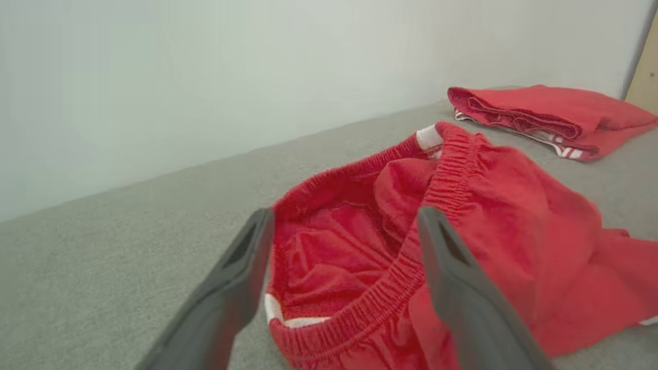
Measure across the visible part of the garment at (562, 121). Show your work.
Actual size ≈ 23.2 cm
Opposite edges: (451, 103), (638, 134)
Apparent size = sqrt((638 - 451)^2 + (134 - 103)^2) = 190 px
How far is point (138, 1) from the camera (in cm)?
42.4
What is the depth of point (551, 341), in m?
0.19
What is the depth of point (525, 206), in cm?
17.7
